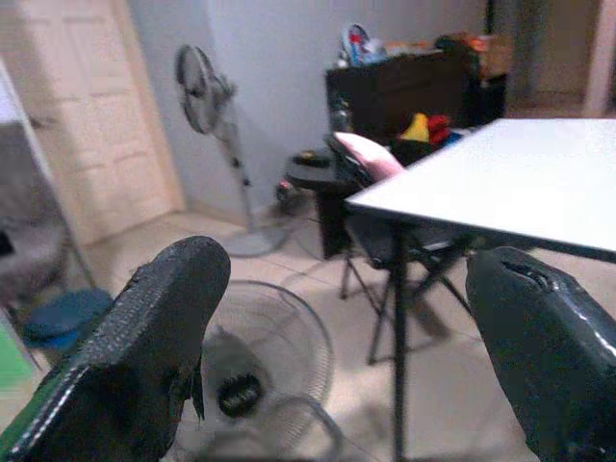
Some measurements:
(1) What distance separates pixel <484, 306> from the camera (millimetres)?
Solution: roughly 89 mm
(2) I'm trying to figure out if pixel <403, 293> or pixel <575, 338> is closer to the camera. Which?
Solution: pixel <575, 338>
(3) I need to know which is nearer the camera, pixel <595, 350> or pixel <238, 378>.
Solution: pixel <595, 350>
(4) Calculate the distance from pixel <166, 407> to pixel <238, 378>. I need it in millimetres.
Solution: roughly 783 mm
(5) Looking at this photo, what's the depth of pixel <244, 401> (millimetres)?
Solution: roughly 788 mm
